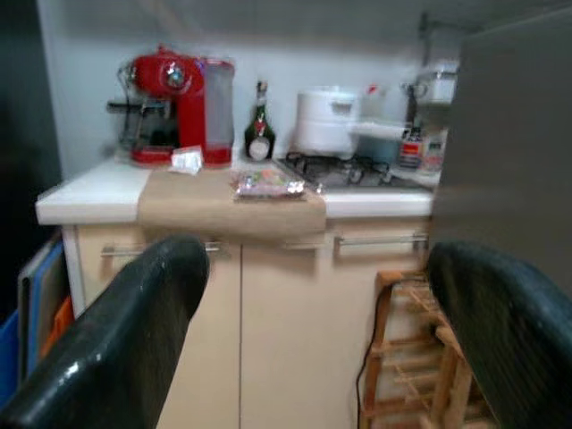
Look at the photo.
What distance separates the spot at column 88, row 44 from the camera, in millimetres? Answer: 1001 mm
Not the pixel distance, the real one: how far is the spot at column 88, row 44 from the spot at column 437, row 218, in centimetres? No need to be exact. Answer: 101 cm
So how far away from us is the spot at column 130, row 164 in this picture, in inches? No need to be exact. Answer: 38 in
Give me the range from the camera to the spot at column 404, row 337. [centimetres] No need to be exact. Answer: 86 cm
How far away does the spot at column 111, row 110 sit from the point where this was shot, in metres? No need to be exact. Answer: 0.96 m
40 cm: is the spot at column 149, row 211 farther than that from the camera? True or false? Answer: true
